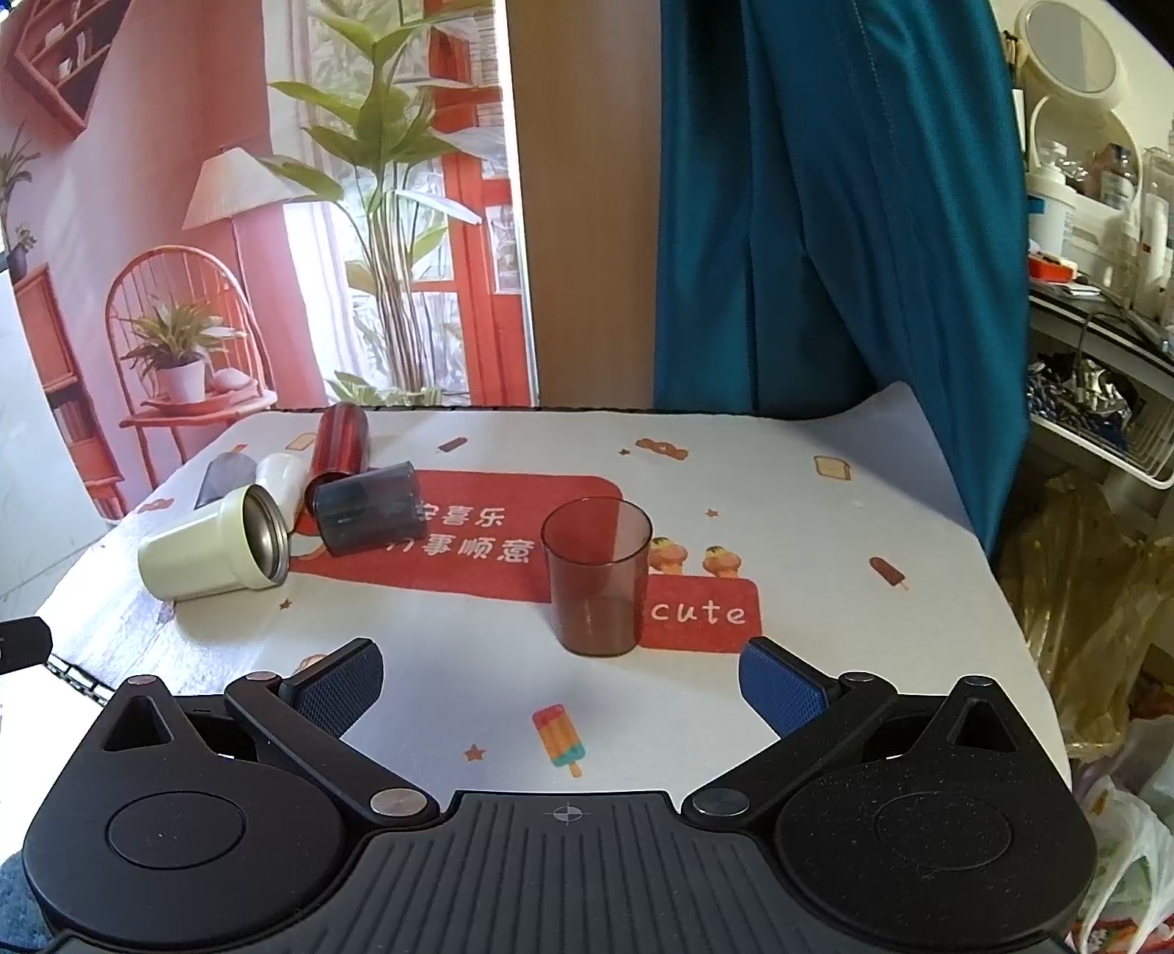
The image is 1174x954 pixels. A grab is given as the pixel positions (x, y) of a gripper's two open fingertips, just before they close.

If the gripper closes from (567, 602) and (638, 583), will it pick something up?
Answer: No

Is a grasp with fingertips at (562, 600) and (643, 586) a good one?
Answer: No

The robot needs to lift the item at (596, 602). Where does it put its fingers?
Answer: [[543, 604], [660, 581]]

